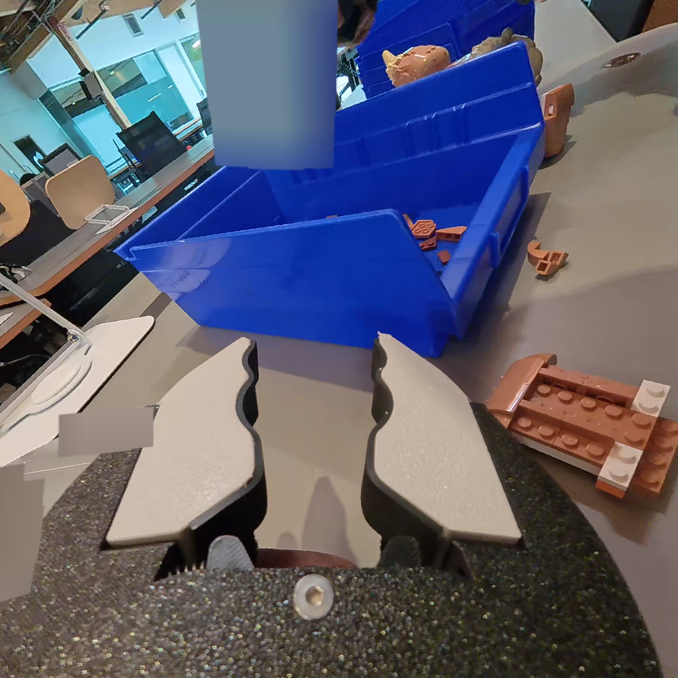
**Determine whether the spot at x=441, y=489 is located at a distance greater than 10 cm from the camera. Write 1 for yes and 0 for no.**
0

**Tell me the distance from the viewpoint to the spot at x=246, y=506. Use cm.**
6.7 cm

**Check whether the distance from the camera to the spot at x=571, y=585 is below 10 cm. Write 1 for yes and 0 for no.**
1

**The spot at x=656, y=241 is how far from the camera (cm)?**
21.9 cm

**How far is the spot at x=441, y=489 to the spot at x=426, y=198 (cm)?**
32.8 cm

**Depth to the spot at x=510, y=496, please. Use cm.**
6.9 cm

